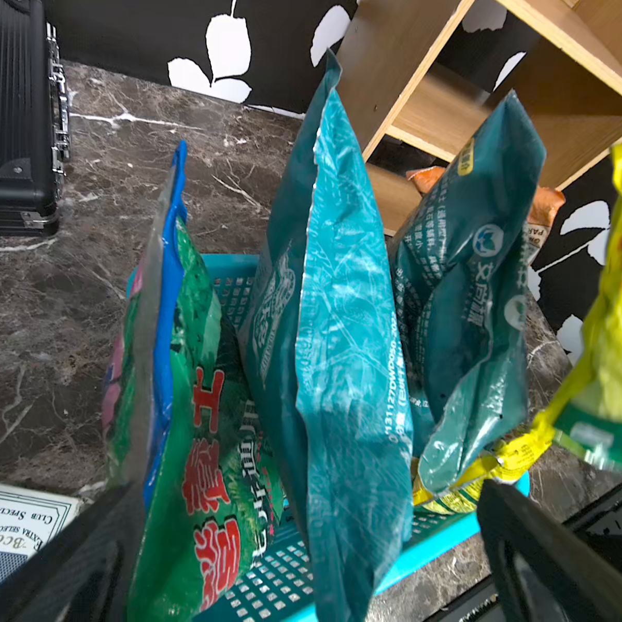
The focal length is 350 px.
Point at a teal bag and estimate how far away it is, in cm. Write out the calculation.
Position in the image: (457, 247)
Opposite edges: (447, 489), (471, 138)
Span in pixels = sqrt((471 - 447)**2 + (489 - 138)**2) = 352 px
Physical span ~ 19.6 cm
Distance from the camera = focal length * physical span / span in pixels = 350 * 19.6 / 352 = 19.5 cm
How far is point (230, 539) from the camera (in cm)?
15.9
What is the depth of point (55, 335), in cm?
31.6
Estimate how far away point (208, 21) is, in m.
0.52
